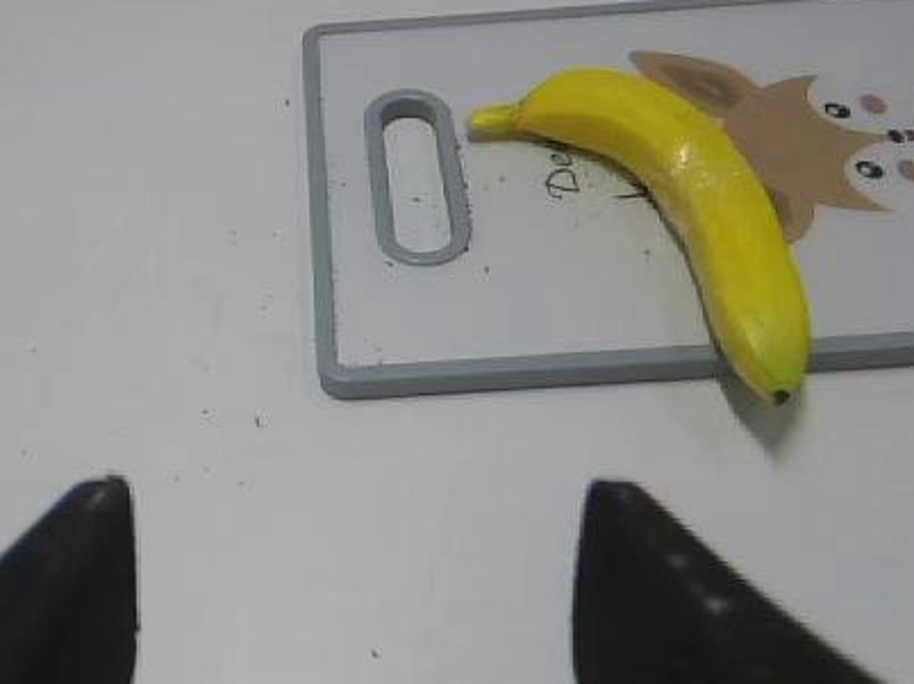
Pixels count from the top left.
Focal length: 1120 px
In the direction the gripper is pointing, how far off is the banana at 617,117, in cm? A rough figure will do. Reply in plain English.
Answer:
The banana at 617,117 lies ahead of the gripper tips, along the gripper axis, by 37 cm.
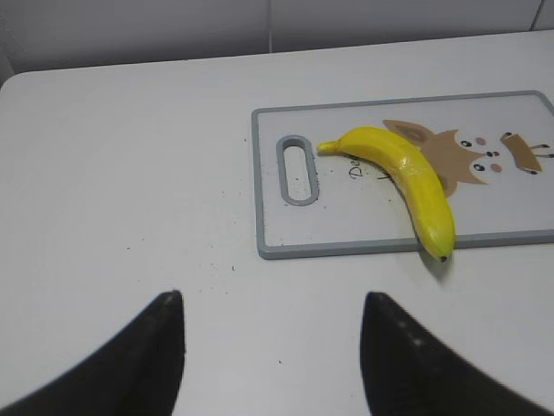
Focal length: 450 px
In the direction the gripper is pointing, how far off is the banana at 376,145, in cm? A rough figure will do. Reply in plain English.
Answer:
The banana at 376,145 lies ahead of the gripper tips, along the gripper axis, by 37 cm.
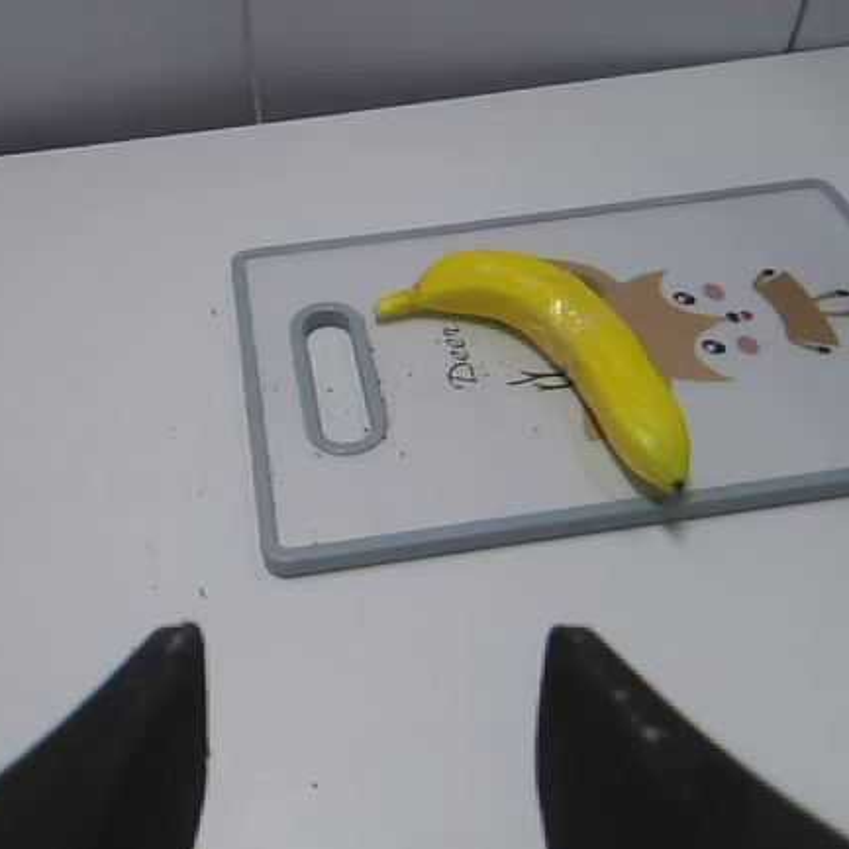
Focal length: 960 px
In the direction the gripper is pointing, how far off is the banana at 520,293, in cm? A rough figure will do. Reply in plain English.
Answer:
The banana at 520,293 lies ahead of the gripper tips, along the gripper axis, by 39 cm.
